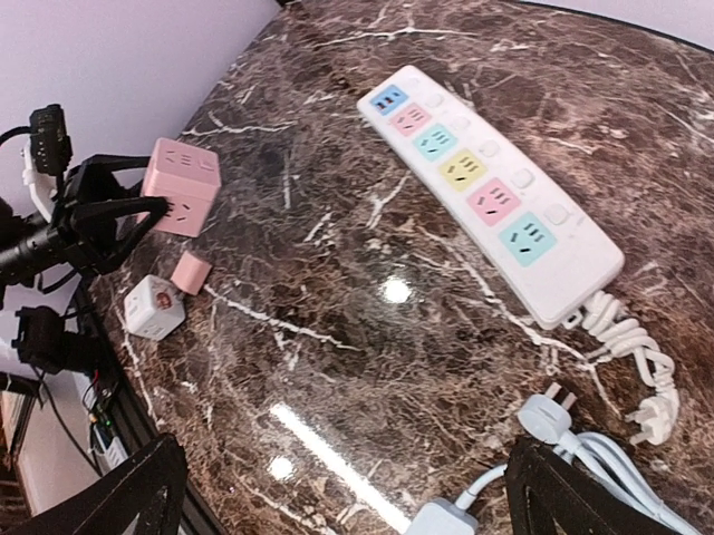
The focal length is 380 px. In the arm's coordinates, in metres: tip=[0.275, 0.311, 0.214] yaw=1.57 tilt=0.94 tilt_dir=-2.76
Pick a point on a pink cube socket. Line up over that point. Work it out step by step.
Pink cube socket: pixel (184, 172)
Going straight down, the gripper lands at: (472, 432)
Error right in the image ≈ -0.177 m
Error up in the image ≈ 0.198 m
Image right, in the arm's axes = (cos(yaw), sin(yaw)) = (cos(1.57), sin(1.57)) = (0.001, 1.000)
Image up, in the arm's axes = (-sin(yaw), cos(yaw)) = (-1.000, 0.001)
Move = error right × image right + error up × image up = -0.177 × (0.001, 1.000) + 0.198 × (-1.000, 0.001) = (-0.198, -0.177) m
Target = tip + move = (0.275, 0.311) + (-0.198, -0.177) = (0.077, 0.134) m
Length of the move = √((-0.198)² + (-0.177)²) = 0.266 m
Lined up before moving (within 0.02 m)? 0.266 ≥ 0.02, so no
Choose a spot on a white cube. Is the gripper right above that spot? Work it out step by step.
White cube: pixel (154, 312)
Going straight down, the gripper lands at: (472, 432)
Error right in the image ≈ -0.331 m
Error up in the image ≈ 0.124 m
Image right, in the arm's axes = (cos(yaw), sin(yaw)) = (cos(1.57), sin(1.57)) = (0.001, 1.000)
Image up, in the arm's axes = (-sin(yaw), cos(yaw)) = (-1.000, 0.001)
Move = error right × image right + error up × image up = -0.331 × (0.001, 1.000) + 0.124 × (-1.000, 0.001) = (-0.124, -0.331) m
Target = tip + move = (0.275, 0.311) + (-0.124, -0.331) = (0.151, -0.020) m
Length of the move = √((-0.124)² + (-0.331)²) = 0.353 m
Lined up (within 0.02 m)? 0.353 ≥ 0.02, so no
